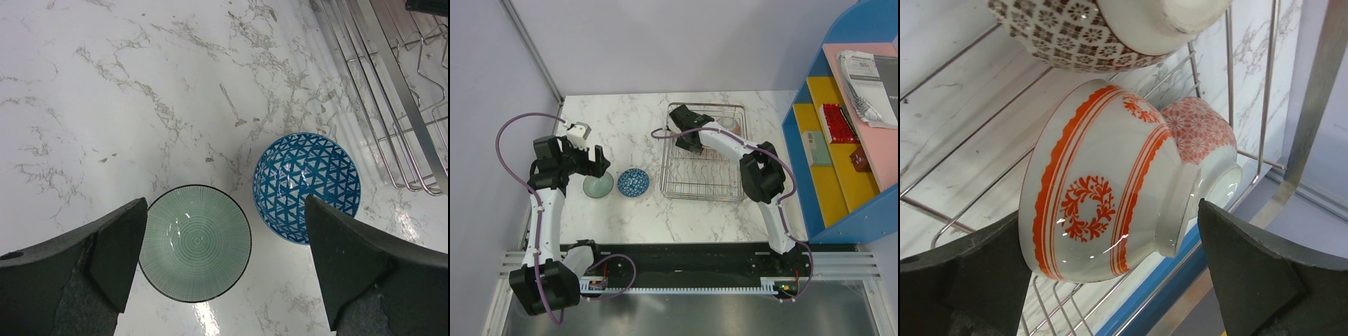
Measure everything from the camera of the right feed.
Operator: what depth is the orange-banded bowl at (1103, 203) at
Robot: 102 mm.
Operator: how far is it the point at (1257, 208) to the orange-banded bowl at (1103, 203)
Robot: 588 mm.
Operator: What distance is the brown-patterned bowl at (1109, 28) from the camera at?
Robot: 96 mm.
